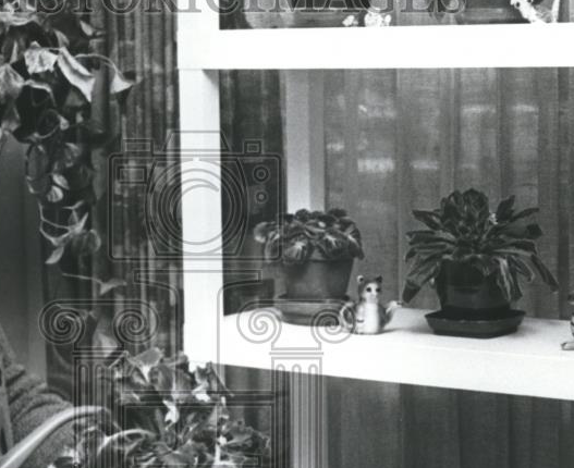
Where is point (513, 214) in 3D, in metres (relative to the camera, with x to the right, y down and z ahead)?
(0.34, -0.03, 2.12)

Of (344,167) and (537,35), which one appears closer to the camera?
(537,35)

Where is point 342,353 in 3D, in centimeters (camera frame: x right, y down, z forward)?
(8, 18, 211)

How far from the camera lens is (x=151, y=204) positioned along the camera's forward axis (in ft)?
7.57

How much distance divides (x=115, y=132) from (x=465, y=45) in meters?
0.59

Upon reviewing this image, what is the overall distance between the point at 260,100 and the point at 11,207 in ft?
1.63

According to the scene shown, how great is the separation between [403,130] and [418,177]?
0.08m

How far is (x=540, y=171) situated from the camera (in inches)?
89.2

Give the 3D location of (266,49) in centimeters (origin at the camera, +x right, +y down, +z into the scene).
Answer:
(-3, -27, 207)

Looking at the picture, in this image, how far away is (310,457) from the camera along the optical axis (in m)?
2.44

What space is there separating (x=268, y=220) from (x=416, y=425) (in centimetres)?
43

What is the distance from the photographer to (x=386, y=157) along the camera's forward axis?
2.35 metres

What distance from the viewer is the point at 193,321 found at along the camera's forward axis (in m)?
2.18

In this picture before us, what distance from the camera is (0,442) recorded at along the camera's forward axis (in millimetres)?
1822

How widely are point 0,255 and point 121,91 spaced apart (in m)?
0.32

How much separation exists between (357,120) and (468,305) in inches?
16.9

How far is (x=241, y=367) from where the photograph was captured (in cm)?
243

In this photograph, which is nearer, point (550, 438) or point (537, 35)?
point (537, 35)

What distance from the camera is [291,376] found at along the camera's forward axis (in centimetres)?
247

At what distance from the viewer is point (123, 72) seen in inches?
92.4
